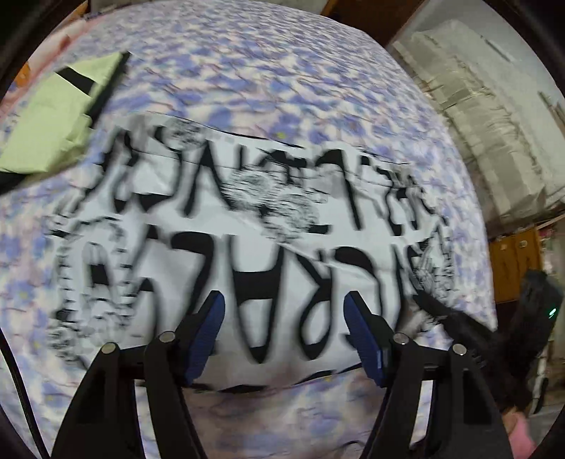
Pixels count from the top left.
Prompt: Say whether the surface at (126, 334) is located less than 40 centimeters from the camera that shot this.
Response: yes

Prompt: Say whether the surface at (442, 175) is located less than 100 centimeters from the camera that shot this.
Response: yes

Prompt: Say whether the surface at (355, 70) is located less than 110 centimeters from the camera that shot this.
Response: yes

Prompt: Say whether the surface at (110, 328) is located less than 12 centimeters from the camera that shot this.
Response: no

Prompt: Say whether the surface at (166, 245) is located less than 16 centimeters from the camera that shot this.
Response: no

